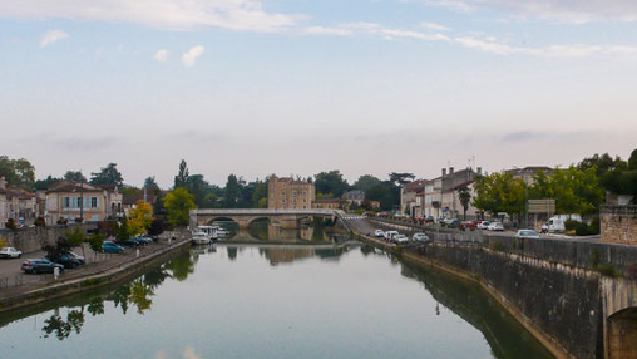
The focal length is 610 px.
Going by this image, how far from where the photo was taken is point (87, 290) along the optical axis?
37.9 meters

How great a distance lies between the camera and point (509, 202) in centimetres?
6357

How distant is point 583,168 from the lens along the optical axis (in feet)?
240

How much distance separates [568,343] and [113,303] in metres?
26.1

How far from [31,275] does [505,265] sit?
29.1 meters

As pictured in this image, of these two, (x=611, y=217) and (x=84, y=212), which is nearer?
(x=611, y=217)

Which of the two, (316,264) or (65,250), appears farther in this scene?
(316,264)

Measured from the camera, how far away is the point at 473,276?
43.7 m

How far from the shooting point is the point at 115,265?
45.9 m

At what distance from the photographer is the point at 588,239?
121 ft

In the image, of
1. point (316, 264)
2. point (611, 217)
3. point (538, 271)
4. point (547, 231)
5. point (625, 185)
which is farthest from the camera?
point (316, 264)

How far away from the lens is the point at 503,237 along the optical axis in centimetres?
3458

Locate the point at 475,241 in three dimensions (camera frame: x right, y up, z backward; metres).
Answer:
(11.19, -4.45, -44.00)

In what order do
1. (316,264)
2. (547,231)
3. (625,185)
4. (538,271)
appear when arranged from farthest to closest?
(316,264), (547,231), (625,185), (538,271)

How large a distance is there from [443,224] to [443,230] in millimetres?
13138

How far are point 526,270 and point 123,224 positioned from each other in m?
43.3

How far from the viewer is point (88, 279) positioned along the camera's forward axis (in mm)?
38359

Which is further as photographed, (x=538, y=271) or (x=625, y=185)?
(x=625, y=185)

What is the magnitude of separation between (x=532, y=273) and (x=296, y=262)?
3743 centimetres

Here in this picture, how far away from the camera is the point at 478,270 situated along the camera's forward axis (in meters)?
42.4

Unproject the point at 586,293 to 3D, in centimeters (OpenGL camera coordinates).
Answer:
(860, -367, -1997)

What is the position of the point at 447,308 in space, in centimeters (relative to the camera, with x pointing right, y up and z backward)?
(746, -750, -3571)

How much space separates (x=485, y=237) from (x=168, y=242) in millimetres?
45240
